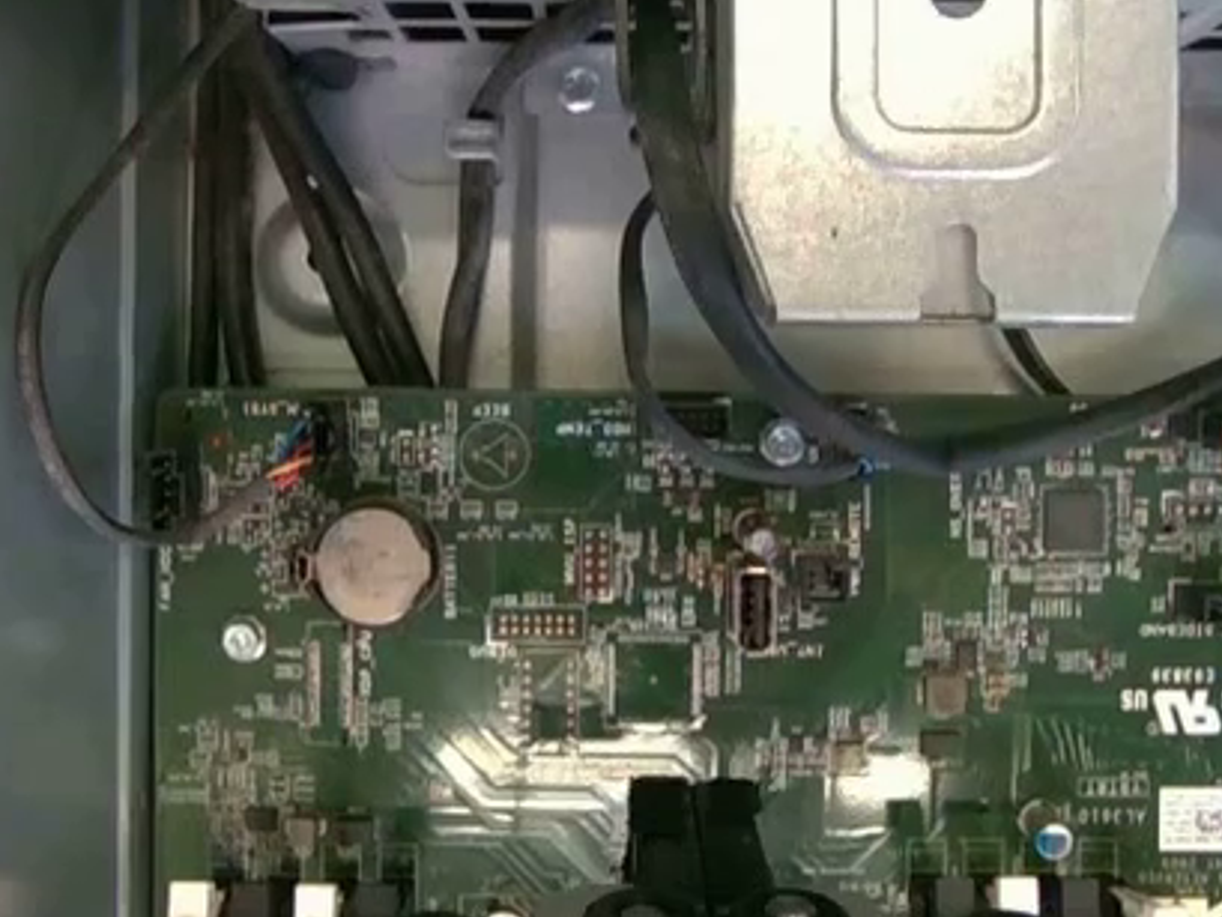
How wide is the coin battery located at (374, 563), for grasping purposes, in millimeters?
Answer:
The breadth of the coin battery located at (374, 563) is about 22mm.
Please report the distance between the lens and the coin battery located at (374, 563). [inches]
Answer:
The camera is separated from the coin battery located at (374, 563) by 8.0in.
